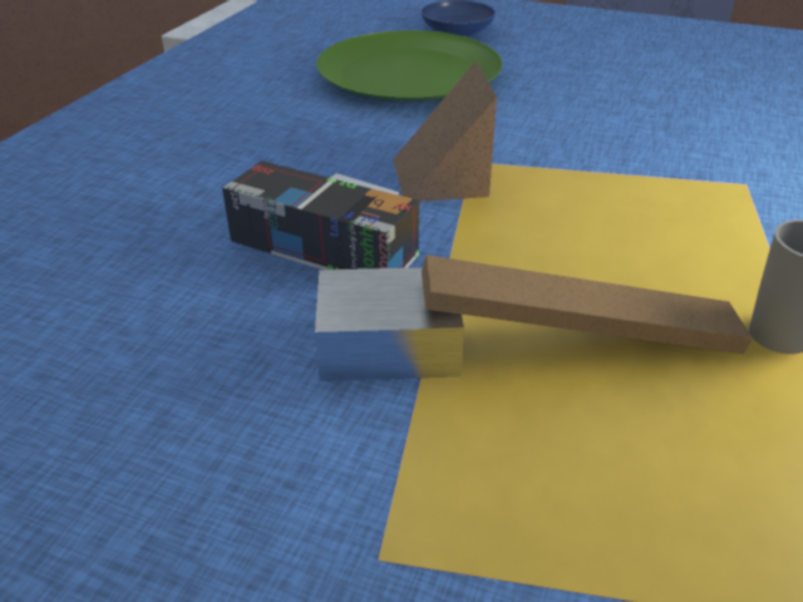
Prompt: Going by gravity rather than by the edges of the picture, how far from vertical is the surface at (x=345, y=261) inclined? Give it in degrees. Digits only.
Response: 0

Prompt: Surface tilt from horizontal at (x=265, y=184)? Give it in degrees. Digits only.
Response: 0

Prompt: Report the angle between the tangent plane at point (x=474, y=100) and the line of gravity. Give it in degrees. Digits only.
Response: 39

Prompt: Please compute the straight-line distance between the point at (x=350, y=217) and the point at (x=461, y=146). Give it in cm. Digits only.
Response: 15.8

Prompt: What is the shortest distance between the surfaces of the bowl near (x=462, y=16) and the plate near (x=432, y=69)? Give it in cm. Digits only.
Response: 1.4

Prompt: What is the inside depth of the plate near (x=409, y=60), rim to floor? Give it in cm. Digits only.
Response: 1.6

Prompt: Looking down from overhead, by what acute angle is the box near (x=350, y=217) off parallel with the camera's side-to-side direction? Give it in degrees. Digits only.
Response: 27

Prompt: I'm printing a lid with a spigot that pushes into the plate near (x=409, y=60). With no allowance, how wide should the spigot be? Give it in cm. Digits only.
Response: 23.9

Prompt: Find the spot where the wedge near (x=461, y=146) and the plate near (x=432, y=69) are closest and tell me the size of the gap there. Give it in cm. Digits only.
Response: 11.4

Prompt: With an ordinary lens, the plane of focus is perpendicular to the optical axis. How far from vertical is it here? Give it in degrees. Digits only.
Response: 38

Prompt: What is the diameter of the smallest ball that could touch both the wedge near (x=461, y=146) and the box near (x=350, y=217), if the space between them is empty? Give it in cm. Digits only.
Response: 7.4

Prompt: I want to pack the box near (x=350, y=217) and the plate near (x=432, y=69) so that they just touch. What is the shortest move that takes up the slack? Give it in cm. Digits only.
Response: 25.4

